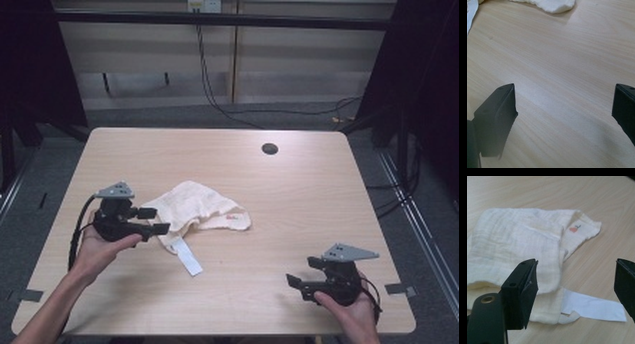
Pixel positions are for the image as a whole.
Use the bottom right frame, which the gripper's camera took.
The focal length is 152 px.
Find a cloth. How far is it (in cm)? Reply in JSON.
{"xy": [515, 249], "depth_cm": 19.1}
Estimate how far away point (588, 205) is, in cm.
34.2
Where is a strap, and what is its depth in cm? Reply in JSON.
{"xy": [592, 305], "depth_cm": 19.8}
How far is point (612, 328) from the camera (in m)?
0.189
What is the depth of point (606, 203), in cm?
37.0
